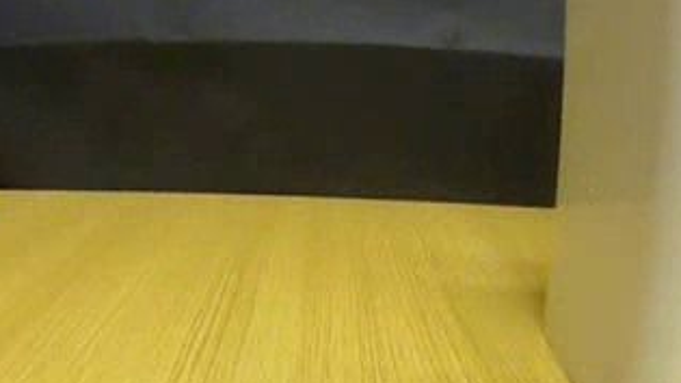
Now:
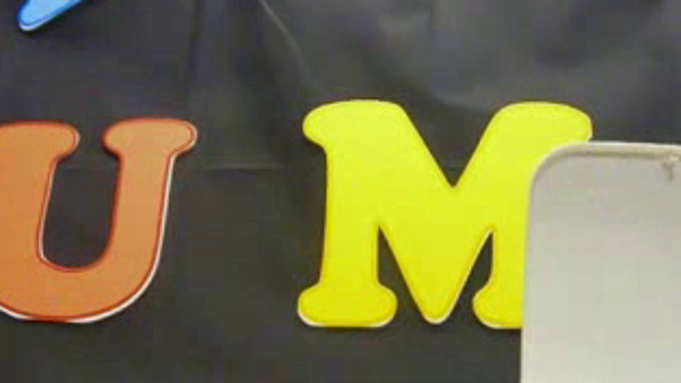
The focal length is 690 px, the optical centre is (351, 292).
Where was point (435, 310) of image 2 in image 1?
out of view
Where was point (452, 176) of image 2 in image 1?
out of view
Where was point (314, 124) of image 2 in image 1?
out of view
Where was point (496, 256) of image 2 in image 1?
out of view
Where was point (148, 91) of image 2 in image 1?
out of view
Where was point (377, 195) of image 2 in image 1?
out of view
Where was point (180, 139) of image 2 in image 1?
out of view
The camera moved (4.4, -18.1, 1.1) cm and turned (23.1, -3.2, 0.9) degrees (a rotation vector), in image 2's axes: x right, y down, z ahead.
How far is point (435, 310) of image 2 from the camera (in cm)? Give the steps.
Same point in image 1: out of view, so can't triangulate
Estimated depth ≈ 72.5 cm
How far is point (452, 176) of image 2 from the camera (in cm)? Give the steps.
Same point in image 1: out of view, so can't triangulate
Estimated depth ≈ 75.9 cm
